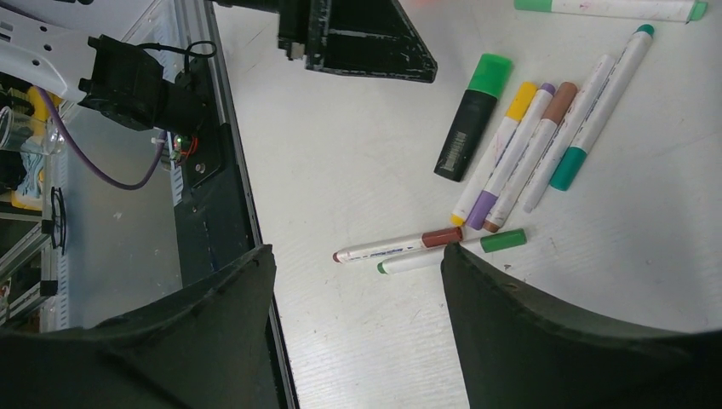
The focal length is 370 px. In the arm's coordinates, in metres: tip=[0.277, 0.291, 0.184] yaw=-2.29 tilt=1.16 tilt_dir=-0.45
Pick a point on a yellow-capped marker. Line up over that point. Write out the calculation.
Yellow-capped marker: pixel (527, 89)
Going straight down, the gripper lands at: (471, 268)
Offset right in the image ≈ 0.055 m
Offset up in the image ≈ 0.133 m
Image right, in the arm's axes = (cos(yaw), sin(yaw)) = (cos(-2.29), sin(-2.29)) = (-0.659, -0.752)
Image up, in the arm's axes = (-sin(yaw), cos(yaw)) = (0.752, -0.659)
Move = offset right * image right + offset up * image up = 0.055 * (-0.659, -0.752) + 0.133 * (0.752, -0.659) = (0.064, -0.129) m
New position = tip + move = (0.277, 0.291) + (0.064, -0.129) = (0.341, 0.162) m
Length of the move = sqrt(0.064^2 + (-0.129)^2) = 0.144 m
Lined up before moving (within 0.02 m)? 0.144 >= 0.02, so no
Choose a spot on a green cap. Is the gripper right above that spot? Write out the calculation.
Green cap: pixel (495, 67)
Going straight down, the gripper lands at: (471, 268)
Offset right in the image ≈ 0.034 m
Offset up in the image ≈ 0.156 m
Image right, in the arm's axes = (cos(yaw), sin(yaw)) = (cos(-2.29), sin(-2.29)) = (-0.659, -0.752)
Image up, in the arm's axes = (-sin(yaw), cos(yaw)) = (0.752, -0.659)
Move = offset right * image right + offset up * image up = 0.034 * (-0.659, -0.752) + 0.156 * (0.752, -0.659) = (0.095, -0.128) m
New position = tip + move = (0.277, 0.291) + (0.095, -0.128) = (0.372, 0.163) m
Length of the move = sqrt(0.095^2 + (-0.128)^2) = 0.159 m
Lined up (within 0.02 m)? 0.159 >= 0.02, so no
